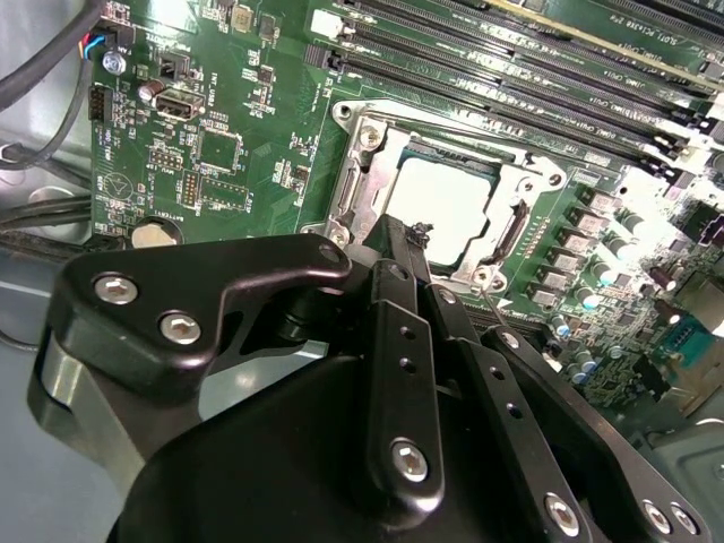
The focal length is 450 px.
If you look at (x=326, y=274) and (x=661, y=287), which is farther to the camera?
(x=661, y=287)

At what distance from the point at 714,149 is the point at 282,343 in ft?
0.624

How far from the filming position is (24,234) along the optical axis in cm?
22.1

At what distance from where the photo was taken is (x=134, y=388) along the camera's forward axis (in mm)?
67

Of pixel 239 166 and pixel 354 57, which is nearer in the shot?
pixel 354 57

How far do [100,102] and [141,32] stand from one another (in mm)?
32

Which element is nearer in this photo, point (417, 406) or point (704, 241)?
point (417, 406)

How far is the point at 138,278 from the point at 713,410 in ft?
0.859

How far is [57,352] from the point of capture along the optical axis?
0.068m

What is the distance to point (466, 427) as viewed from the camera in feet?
0.279

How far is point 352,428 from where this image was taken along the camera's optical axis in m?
0.072

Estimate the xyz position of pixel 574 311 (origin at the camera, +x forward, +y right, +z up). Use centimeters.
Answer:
(22.8, 11.0, -2.2)

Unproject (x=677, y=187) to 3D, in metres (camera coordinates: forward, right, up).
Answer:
(0.181, 0.129, 0.033)

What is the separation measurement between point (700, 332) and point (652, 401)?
1.83 inches

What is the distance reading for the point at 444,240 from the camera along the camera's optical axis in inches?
7.78

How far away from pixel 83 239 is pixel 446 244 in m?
0.181

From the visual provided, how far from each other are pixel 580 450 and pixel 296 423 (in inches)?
2.40

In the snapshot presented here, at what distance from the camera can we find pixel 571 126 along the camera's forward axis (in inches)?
7.02

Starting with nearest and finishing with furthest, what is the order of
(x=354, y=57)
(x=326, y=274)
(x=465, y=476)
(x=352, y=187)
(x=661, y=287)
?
(x=465, y=476), (x=326, y=274), (x=354, y=57), (x=352, y=187), (x=661, y=287)

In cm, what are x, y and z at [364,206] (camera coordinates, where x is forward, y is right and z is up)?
(19.0, 0.2, 2.6)

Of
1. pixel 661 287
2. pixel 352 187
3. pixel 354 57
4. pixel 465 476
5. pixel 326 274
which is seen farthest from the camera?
pixel 661 287

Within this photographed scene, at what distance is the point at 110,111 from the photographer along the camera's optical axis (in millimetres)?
174

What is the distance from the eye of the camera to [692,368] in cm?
23.1
